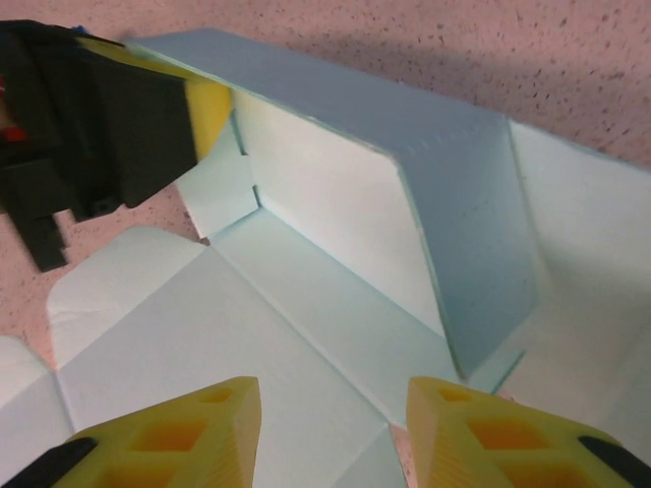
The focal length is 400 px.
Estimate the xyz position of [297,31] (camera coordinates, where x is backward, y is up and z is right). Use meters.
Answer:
(-0.308, 0.169, -0.023)

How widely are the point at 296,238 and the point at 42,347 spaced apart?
253 mm

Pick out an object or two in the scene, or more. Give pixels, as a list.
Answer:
- raised panel (336,194)

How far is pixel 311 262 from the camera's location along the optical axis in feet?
0.698

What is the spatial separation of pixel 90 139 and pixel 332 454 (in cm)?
15.1

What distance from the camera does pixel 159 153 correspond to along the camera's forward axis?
0.163m

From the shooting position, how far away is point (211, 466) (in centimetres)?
6.0

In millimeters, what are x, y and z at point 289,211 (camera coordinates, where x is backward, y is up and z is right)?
(-222, 20, -21)

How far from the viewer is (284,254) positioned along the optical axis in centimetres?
21.9

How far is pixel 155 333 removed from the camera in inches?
7.88

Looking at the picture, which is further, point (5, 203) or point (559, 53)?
point (559, 53)

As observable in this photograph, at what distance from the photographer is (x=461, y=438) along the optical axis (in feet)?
0.209

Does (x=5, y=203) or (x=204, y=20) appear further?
(x=204, y=20)

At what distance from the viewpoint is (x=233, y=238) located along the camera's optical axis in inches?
9.08

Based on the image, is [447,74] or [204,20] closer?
[447,74]

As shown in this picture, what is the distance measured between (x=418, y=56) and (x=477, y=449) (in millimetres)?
259

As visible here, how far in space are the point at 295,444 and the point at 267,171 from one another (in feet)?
0.438

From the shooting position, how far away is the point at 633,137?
0.203m
